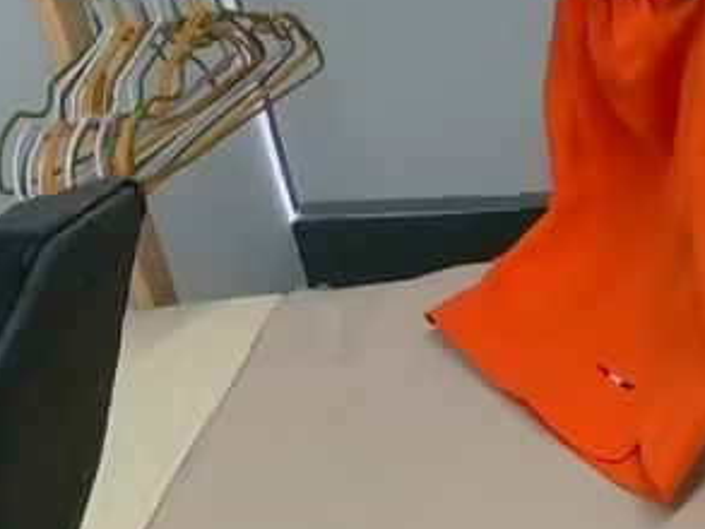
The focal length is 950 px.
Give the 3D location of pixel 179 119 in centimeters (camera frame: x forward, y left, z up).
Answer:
(70.7, 13.0, 11.0)

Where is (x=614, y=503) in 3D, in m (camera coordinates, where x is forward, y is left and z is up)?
(0.455, -0.122, -0.110)

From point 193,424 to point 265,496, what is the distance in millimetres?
106

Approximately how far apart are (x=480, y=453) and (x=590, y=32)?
0.800 ft

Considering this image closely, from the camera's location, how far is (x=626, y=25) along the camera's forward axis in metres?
0.51

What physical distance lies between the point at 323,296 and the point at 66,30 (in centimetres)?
29.7

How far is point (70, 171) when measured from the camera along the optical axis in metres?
0.65

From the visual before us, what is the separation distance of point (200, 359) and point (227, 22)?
11.04 inches

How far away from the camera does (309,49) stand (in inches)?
33.32

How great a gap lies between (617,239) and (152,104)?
1.115 feet

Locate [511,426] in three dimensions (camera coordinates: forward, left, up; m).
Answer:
(0.529, -0.086, -0.087)

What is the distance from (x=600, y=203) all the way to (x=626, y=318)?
7.9cm

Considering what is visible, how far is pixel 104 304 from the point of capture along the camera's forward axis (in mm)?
91

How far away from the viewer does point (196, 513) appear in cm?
53.2

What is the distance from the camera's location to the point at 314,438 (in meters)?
0.57

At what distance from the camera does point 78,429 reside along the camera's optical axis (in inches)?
3.30

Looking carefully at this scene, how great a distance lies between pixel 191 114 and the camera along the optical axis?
718 millimetres

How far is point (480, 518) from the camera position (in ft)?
1.54
